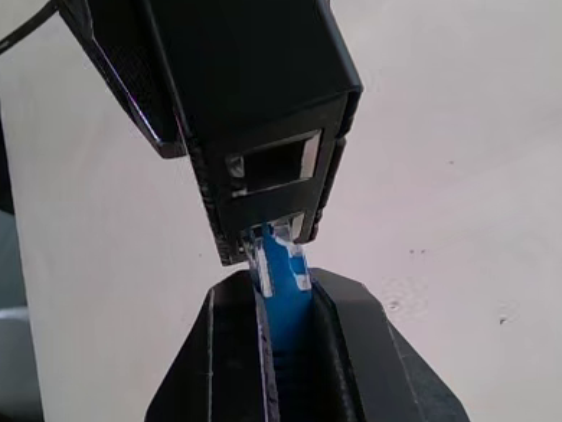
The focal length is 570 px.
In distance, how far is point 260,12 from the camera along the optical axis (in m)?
0.070

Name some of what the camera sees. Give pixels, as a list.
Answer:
- cable [280,287]

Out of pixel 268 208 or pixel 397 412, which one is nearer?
pixel 397 412

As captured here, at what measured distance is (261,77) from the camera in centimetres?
6.9

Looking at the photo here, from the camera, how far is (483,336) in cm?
17.9

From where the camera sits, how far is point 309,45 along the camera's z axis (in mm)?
70

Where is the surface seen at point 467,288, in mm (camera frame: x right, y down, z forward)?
(60, 25, 187)

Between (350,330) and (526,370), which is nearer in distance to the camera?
(350,330)

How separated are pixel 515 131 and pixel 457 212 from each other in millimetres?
34

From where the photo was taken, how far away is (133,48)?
8.1 centimetres

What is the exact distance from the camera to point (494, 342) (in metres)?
0.178

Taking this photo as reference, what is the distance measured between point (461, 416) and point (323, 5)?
5.1 centimetres

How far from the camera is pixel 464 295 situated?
18.6cm

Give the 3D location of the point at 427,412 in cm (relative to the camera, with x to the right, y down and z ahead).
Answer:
(1.6, 2.3, 6.4)

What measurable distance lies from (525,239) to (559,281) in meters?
0.016

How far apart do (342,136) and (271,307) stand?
27 mm

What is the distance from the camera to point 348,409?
0.063 meters

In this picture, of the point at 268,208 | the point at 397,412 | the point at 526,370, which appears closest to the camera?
the point at 397,412
